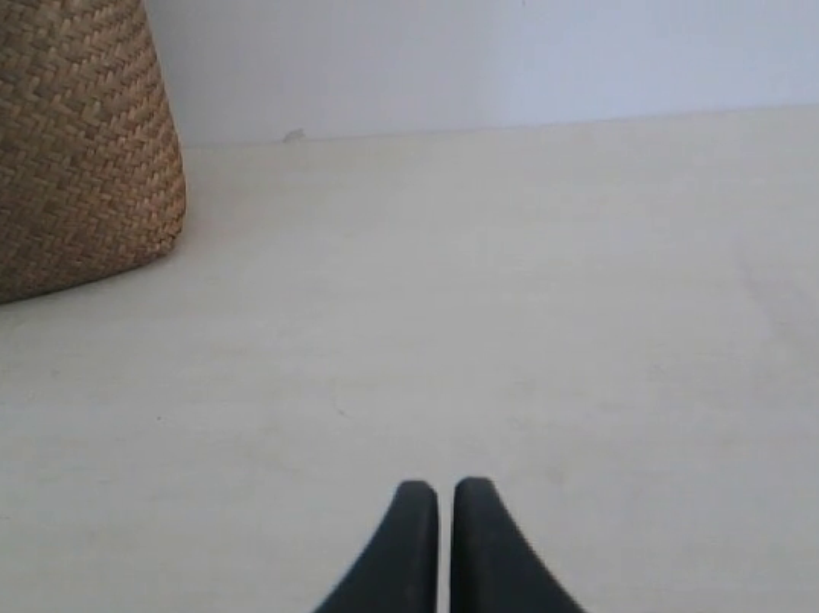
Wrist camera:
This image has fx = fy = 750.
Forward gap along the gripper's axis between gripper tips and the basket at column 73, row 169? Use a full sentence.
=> Along the tool axis, the basket at column 73, row 169 sits beyond the tool tip by 35.9 cm.
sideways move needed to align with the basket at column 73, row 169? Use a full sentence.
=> In the left-right direction, the basket at column 73, row 169 is displaced from the claw by 21.9 cm to the left.
